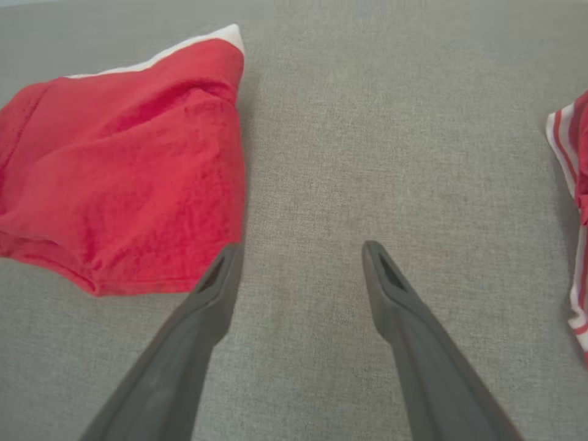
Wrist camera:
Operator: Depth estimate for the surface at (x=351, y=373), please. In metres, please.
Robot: 0.162
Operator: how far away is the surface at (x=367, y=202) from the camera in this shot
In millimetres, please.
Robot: 198
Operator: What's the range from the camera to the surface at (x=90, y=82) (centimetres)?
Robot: 21.7
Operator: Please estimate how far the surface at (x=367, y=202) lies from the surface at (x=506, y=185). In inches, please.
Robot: 3.7
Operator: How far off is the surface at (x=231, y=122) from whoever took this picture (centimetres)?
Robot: 19.5
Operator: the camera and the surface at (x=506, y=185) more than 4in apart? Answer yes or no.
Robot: Yes
